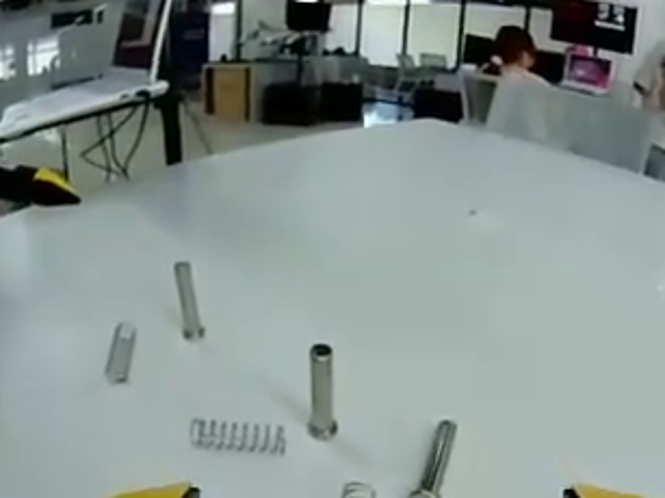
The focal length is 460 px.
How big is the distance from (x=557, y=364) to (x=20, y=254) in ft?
1.863

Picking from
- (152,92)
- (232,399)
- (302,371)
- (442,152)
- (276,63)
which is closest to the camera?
(232,399)

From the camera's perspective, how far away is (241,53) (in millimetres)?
5622

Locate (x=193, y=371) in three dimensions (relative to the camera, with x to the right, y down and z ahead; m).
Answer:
(-0.093, 0.080, 0.290)

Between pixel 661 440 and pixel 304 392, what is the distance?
0.232m

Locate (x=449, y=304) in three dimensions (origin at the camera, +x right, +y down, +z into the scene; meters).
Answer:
(0.096, 0.044, 0.367)

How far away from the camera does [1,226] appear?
1.819 ft

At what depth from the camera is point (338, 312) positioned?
356mm

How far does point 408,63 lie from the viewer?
18.127 ft

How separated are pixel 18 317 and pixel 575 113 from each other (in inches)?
46.01

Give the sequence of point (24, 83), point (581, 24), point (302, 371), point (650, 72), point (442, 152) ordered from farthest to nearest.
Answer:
point (24, 83) > point (581, 24) > point (650, 72) > point (442, 152) > point (302, 371)

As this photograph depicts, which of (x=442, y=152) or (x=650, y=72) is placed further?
(x=650, y=72)

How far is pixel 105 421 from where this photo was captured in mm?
243

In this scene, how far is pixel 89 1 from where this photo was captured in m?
4.319

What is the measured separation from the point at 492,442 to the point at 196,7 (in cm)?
649.2

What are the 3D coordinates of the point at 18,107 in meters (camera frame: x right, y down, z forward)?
(-0.593, -0.281, 0.695)

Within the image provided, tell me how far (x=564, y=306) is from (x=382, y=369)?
0.611 feet

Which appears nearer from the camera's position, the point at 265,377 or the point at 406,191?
the point at 265,377

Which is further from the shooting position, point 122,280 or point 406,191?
point 406,191

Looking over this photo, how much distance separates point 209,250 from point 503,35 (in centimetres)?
223.7

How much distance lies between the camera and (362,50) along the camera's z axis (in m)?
5.733

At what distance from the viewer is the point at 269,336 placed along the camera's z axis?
0.328 meters

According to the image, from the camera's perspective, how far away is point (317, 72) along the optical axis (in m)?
5.502
